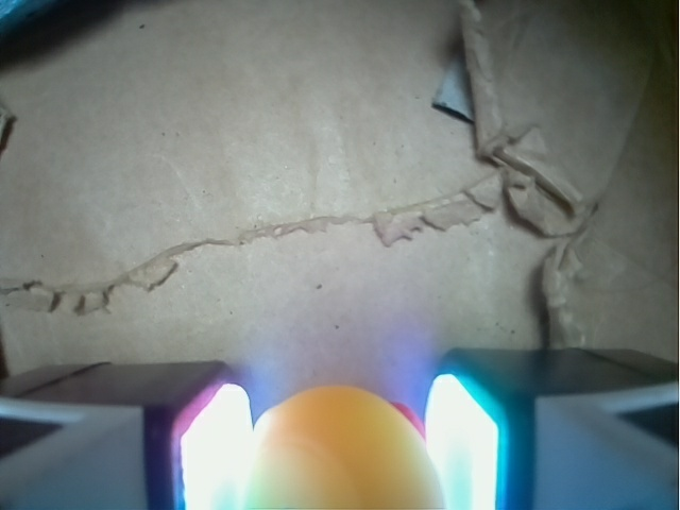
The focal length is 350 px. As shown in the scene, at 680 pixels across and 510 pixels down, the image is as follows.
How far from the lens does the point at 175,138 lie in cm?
6.8

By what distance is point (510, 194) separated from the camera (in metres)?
0.065

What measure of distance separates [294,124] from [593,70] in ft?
0.209

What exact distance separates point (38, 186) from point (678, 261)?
0.427 ft

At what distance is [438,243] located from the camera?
6.5cm

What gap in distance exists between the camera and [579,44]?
0.222ft

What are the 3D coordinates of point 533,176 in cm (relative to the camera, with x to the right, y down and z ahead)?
(4.0, -1.6, 6.5)

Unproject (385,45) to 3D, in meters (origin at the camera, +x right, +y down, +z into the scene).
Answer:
(0.013, -0.044, 0.070)

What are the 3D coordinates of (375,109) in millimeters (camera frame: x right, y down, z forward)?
(10, -30, 69)

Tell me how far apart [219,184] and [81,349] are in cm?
4.0

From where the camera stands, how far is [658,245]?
63mm

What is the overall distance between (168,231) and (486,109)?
0.065 metres

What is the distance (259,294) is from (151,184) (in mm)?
30

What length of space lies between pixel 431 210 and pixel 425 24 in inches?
1.61

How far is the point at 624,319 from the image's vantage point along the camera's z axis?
0.203 ft

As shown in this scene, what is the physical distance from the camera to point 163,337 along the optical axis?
63 millimetres

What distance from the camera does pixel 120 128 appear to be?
6.9 cm

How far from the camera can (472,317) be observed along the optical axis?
2.49 inches
